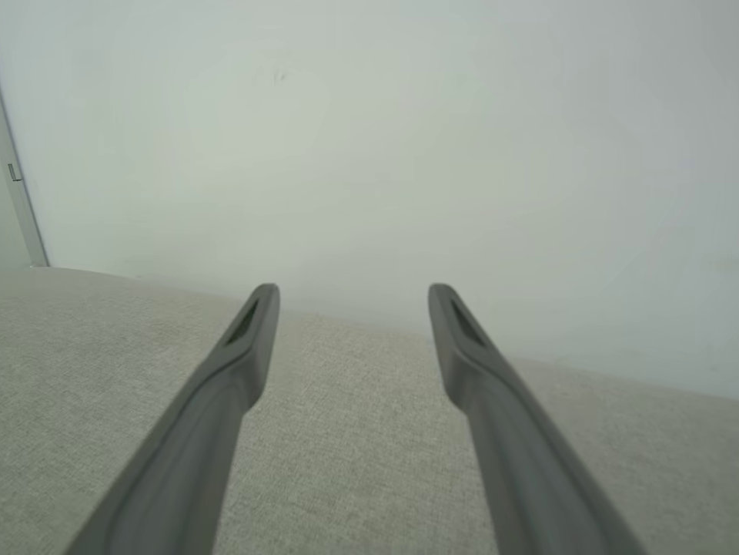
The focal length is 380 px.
Query: Compared with the plain white wall at 396,153, is pixel 76,505 closer to the camera? Write 1 for yes and 0 for no.
Result: 1
Query: Depth to pixel 665,131, please. (Unit: inches)
Result: 15.1 inches or so.
Query: From this vantage point, how far off is pixel 58,406? (Unit: inches)
Result: 9.0 inches from the camera.
Query: If I'm looking through this camera, how far away is pixel 329,250? (Unit: inches)
Result: Somewhere near 21.9 inches.
Query: How far from the plain white wall at 396,153 is pixel 665,131? (Unit: inches)
Result: About 11.2 inches.
